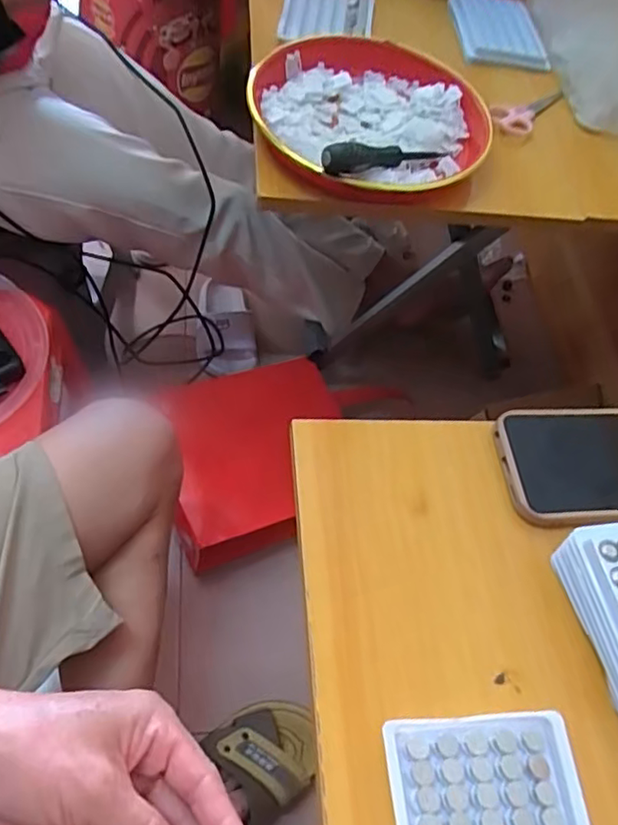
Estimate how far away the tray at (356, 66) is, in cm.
53.8
